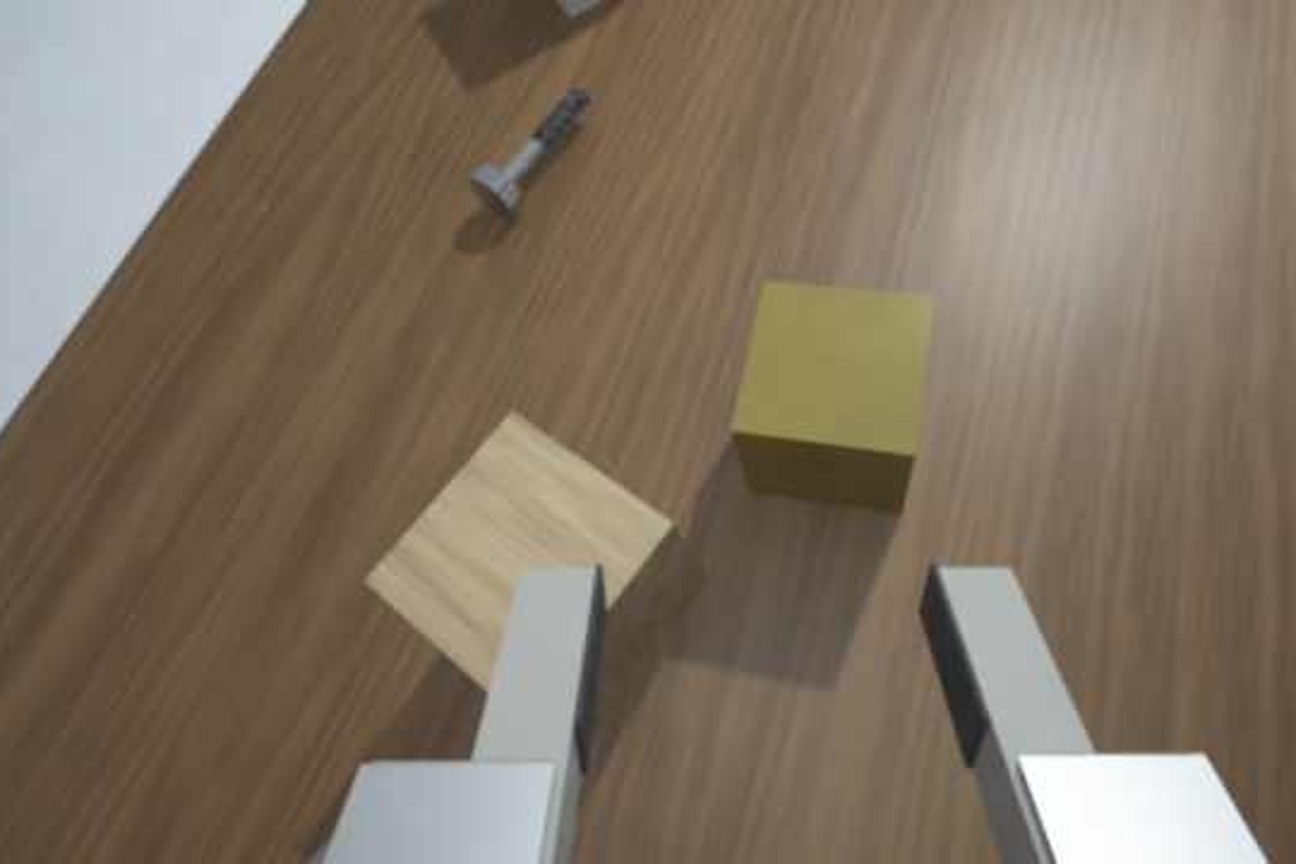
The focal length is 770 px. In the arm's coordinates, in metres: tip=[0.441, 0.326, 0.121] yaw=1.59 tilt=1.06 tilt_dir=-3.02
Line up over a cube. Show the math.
Cube: pixel (834, 394)
Going straight down, the gripper lands at: (787, 644)
Error right in the picture ≈ 0.013 m
Error up in the picture ≈ 0.039 m
Picture right, in the arm's axes = (cos(yaw), sin(yaw)) = (cos(1.59), sin(1.59)) = (-0.019, 1.000)
Picture up, in the arm's axes = (-sin(yaw), cos(yaw)) = (-1.000, -0.019)
Move = error right * picture right + error up * picture up = 0.013 * (-0.019, 1.000) + 0.039 * (-1.000, -0.019) = (-0.039, 0.012) m
Goal = tip + move = (0.441, 0.326) + (-0.039, 0.012) = (0.402, 0.338) m
Distance to move = sqrt((-0.039)^2 + 0.012^2) = 0.041 m
Already lined up (within 0.02 m)? 0.041 >= 0.02, so no
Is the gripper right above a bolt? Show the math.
Bolt: pixel (502, 183)
Going straight down, the gripper lands at: (787, 644)
Error right in the picture ≈ -0.069 m
Error up in the picture ≈ 0.119 m
Picture right, in the arm's axes = (cos(yaw), sin(yaw)) = (cos(1.59), sin(1.59)) = (-0.019, 1.000)
Picture up, in the arm's axes = (-sin(yaw), cos(yaw)) = (-1.000, -0.019)
Move = error right * picture right + error up * picture up = -0.069 * (-0.019, 1.000) + 0.119 * (-1.000, -0.019) = (-0.118, -0.071) m
Goal = tip + move = (0.441, 0.326) + (-0.118, -0.071) = (0.323, 0.255) m
Distance to move = sqrt((-0.118)^2 + (-0.071)^2) = 0.138 m
Lined up (within 0.02 m)? 0.138 >= 0.02, so no
